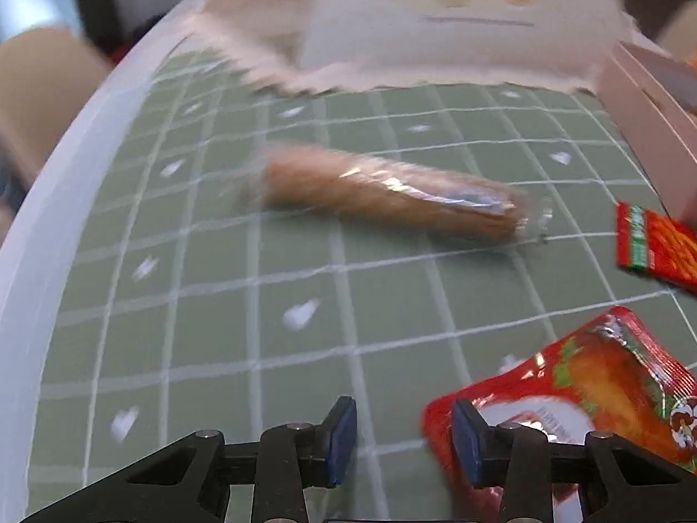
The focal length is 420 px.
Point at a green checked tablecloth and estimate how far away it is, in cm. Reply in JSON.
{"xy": [205, 285], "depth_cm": 21.6}
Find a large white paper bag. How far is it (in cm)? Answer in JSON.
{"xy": [456, 5], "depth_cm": 32.4}
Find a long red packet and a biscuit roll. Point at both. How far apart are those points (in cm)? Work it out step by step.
Long red packet: pixel (690, 262), depth ≈ 22.2 cm
Biscuit roll: pixel (394, 195), depth ≈ 22.1 cm
Offset across the image ≈ 19.4 cm
Depth offset = 22.2 - 22.1 = 0.1 cm
Distance = √(offset across the image² + depth offset²) = √(19.4² + 0.1²) = 19.4 cm
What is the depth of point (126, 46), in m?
2.08
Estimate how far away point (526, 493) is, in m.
0.07
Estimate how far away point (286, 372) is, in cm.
19.0
